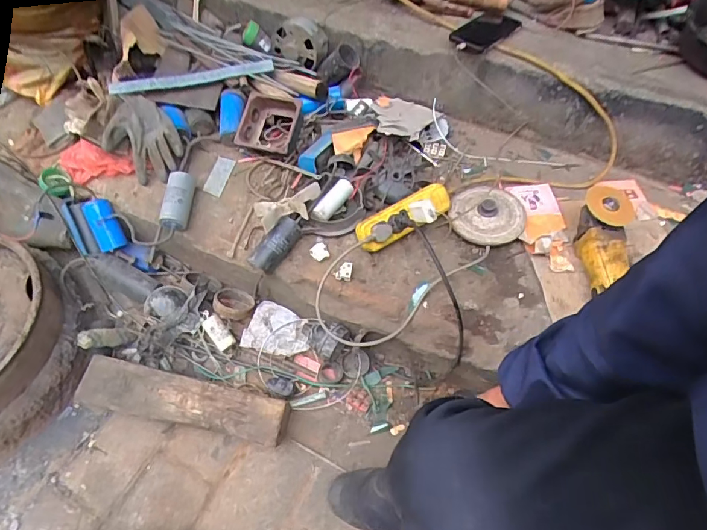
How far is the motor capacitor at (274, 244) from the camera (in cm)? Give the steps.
Edges: (296, 218), (257, 269)
True size ≈ 11.5 cm
Size in pixels = √((296 − 257)² + (269 − 218)²) = 64 px
Focal length ≈ 450 px
Depth = focal length × true size ÷ size in pixels = 450 × 11.5 ÷ 64 = 80.9 cm
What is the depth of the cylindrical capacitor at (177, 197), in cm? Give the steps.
Edges: (184, 172), (171, 228)
True size ≈ 11.2 cm
Size in pixels = √((184 − 171)² + (228 − 172)²) = 57 px
Depth = focal length × true size ÷ size in pixels = 450 × 11.2 ÷ 57 = 88.4 cm
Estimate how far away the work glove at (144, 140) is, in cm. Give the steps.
Edges: (114, 111), (176, 170)
True size ≈ 18.0 cm
Size in pixels = √((176 − 114)² + (170 − 111)²) = 86 px
Depth = focal length × true size ÷ size in pixels = 450 × 18.0 ÷ 86 = 94.2 cm
